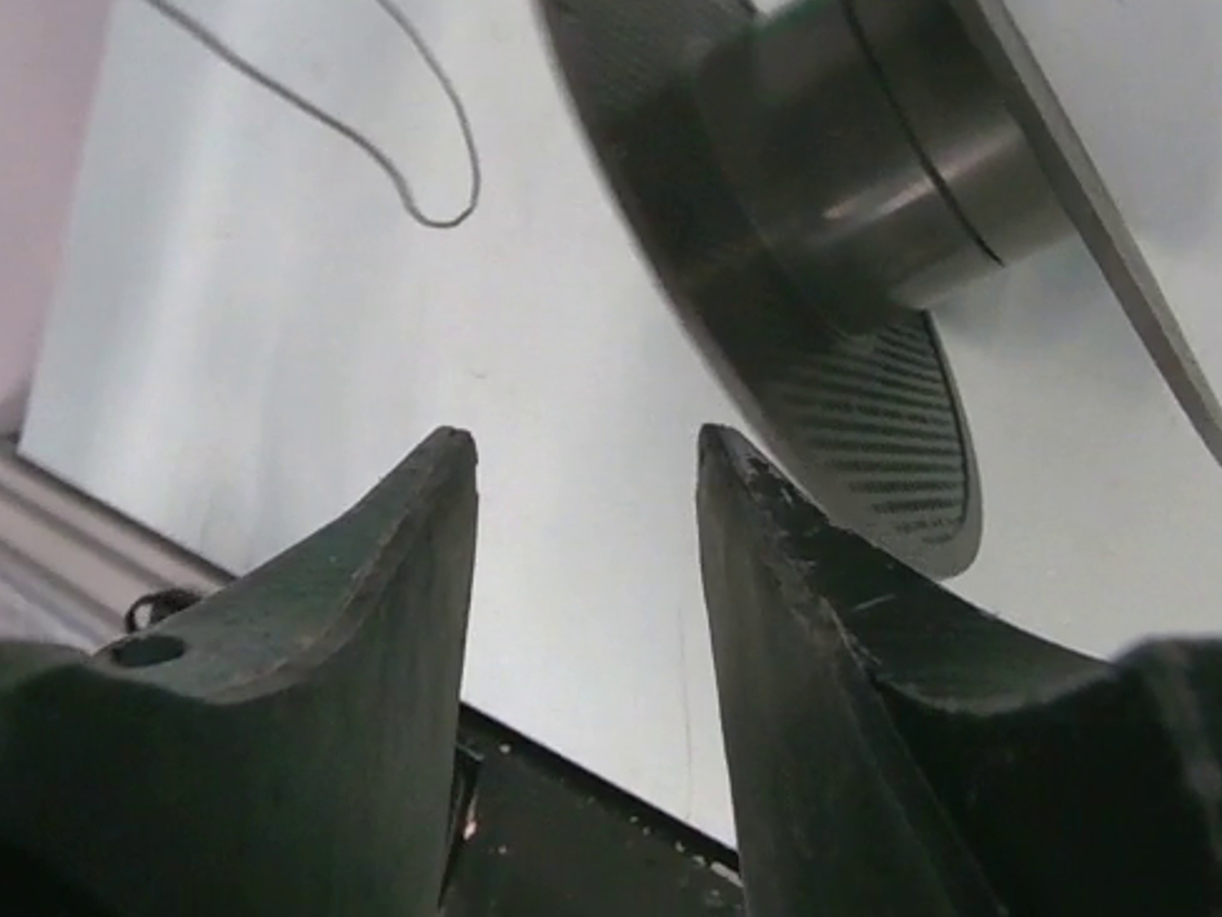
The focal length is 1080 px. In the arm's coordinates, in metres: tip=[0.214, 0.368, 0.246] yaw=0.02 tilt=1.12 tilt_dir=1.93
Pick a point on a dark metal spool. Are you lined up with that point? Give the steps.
Dark metal spool: at (842, 159)
Going straight down, the gripper lands at: (993, 460)
Error right in the image ~ 0.010 m (as if seen from straight overhead; perspective puts the point's pixel left of the landing spot)
Error up in the image ~ 0.059 m
Image right, in the arm's axes = (cos(yaw), sin(yaw)) = (cos(0.02), sin(0.02)) = (1.000, 0.020)
Image up, in the arm's axes = (-sin(yaw), cos(yaw)) = (-0.020, 1.000)
Move = error right * image right + error up * image up = 0.010 * (1.000, 0.020) + 0.059 * (-0.020, 1.000) = (0.009, 0.059) m
Target = tip + move = (0.214, 0.368) + (0.009, 0.059) = (0.223, 0.427) m
Length of the move = sqrt(0.009**2 + 0.059**2) = 0.060 m
Lined up (within 0.02 m)? 0.060 >= 0.02, so no
